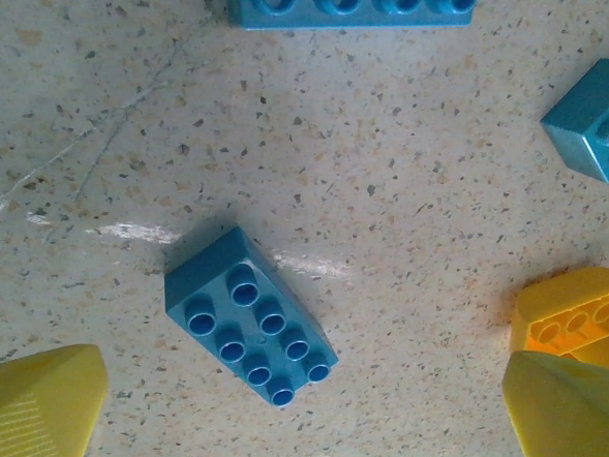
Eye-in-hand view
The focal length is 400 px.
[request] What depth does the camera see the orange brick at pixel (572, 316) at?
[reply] 18.7 centimetres
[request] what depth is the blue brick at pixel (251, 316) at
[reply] 13.2 centimetres
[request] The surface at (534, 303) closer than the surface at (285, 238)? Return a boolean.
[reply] false
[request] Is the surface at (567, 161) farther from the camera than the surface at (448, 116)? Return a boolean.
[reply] true
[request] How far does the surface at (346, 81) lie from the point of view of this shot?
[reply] 12.5 centimetres
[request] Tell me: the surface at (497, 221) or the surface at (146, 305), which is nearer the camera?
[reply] the surface at (146, 305)
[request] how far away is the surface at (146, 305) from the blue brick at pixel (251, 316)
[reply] 3.9 centimetres
